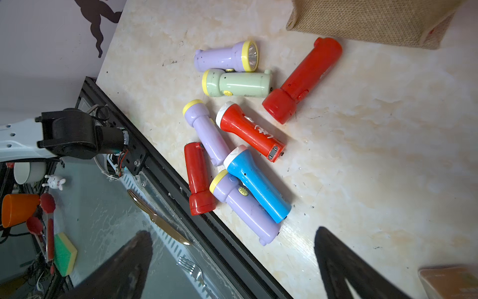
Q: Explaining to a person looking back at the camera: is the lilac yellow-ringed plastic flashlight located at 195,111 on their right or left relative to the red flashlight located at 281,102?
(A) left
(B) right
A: (B)
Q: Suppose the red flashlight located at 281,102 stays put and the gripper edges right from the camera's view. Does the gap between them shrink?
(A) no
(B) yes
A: (B)
